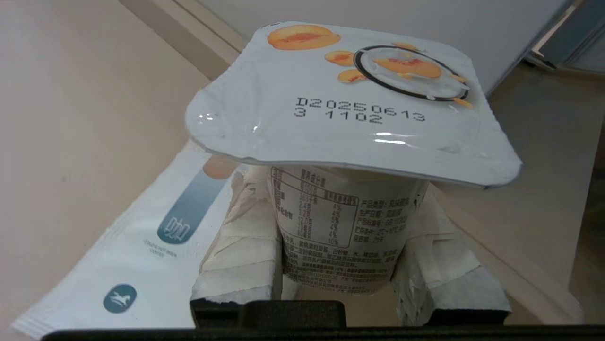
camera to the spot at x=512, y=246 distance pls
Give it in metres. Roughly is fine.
About 0.22 m from the camera.
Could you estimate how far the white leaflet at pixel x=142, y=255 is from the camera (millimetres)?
Approximately 146 mm.
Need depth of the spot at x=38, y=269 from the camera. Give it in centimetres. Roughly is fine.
About 14 cm from the camera.
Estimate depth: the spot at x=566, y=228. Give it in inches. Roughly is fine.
It's 10 in away.
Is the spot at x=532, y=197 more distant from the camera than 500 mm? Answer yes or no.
no
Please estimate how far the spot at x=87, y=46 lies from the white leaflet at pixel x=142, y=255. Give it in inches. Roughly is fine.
It comes to 7 in.
